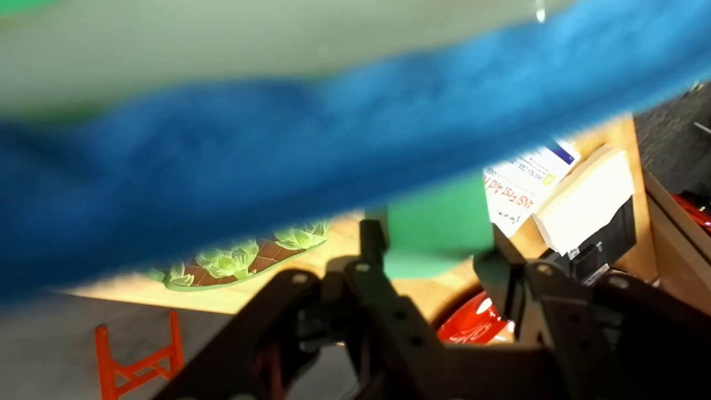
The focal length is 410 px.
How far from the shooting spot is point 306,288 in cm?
11.0

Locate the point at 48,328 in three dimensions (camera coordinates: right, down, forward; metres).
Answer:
(-1.078, 0.449, 1.429)

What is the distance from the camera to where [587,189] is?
0.65m

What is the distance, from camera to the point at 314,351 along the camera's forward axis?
118mm

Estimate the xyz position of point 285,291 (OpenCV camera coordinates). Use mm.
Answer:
(-19, 24, 109)

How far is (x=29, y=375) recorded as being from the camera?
1.48m

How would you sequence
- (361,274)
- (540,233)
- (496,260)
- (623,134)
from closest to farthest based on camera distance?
(361,274)
(496,260)
(623,134)
(540,233)

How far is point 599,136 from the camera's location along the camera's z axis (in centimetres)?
62.2

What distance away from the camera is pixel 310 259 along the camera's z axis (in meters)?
0.53

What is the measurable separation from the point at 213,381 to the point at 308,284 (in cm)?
3.8

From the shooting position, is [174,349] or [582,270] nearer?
[582,270]

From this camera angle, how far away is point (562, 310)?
97 millimetres

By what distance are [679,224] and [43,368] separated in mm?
2090

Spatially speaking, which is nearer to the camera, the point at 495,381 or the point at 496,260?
the point at 495,381

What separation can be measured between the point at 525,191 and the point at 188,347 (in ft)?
5.37

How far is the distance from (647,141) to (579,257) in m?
2.00

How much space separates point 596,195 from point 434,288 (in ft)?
1.01

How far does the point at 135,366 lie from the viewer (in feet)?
5.04

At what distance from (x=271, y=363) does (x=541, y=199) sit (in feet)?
1.93

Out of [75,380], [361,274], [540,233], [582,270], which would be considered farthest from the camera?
[75,380]

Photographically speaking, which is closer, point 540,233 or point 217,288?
point 217,288

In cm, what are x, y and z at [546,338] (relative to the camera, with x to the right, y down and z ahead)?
(4.2, 3.0, 9.0)

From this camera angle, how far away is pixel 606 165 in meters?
0.63
